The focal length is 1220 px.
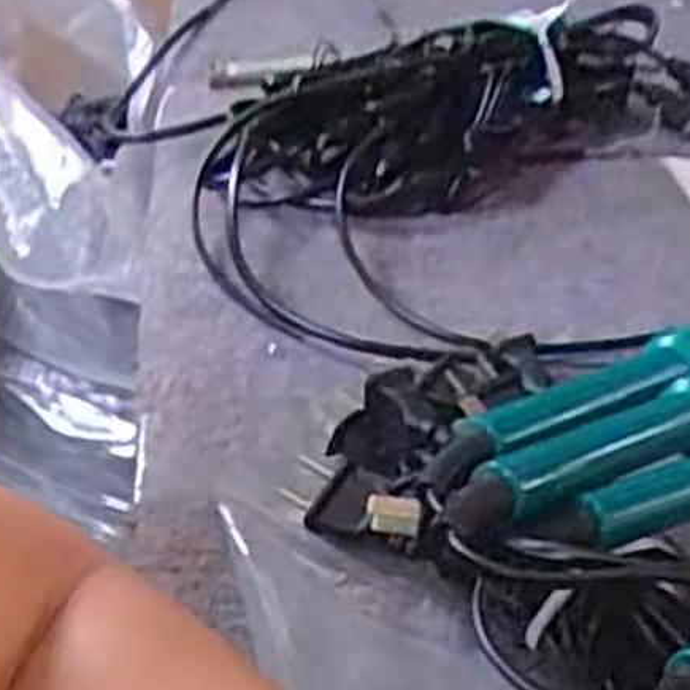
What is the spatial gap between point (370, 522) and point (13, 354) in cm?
42.0

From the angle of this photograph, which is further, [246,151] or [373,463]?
[246,151]

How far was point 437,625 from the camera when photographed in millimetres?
352

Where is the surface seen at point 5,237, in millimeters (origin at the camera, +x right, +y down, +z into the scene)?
(-157, -49, 582)

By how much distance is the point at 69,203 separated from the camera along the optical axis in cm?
58.8

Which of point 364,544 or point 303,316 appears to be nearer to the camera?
point 364,544

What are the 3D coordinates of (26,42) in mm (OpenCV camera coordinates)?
(-211, -198, 850)

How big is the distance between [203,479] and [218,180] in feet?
0.56

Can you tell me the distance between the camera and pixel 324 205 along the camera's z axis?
0.53m

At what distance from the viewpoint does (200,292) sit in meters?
0.51

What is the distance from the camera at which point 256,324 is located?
1.582 ft

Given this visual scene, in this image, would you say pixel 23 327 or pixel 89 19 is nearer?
pixel 23 327

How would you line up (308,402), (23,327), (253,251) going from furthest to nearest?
(23,327)
(253,251)
(308,402)

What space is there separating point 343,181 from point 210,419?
150mm

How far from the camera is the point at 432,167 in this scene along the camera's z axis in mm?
535

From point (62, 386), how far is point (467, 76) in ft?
1.03

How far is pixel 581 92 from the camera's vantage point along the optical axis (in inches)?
23.01

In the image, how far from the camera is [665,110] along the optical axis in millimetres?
601

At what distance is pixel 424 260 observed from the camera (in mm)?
514

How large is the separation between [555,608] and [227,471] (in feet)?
0.45

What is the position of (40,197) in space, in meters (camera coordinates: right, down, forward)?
(-0.141, -0.067, 0.585)

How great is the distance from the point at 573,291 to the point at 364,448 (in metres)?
0.15

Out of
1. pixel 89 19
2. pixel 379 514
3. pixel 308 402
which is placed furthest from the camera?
pixel 89 19
